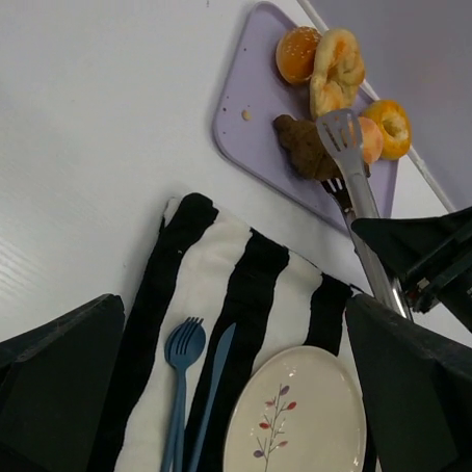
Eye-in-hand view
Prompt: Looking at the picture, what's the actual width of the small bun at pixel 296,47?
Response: Somewhere near 4.5 cm.

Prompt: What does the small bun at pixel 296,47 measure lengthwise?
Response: I'd say 6.5 cm.

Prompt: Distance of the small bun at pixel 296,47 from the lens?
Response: Depth: 46.8 cm.

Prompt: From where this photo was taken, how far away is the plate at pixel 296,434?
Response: It's roughly 43.8 cm from the lens.

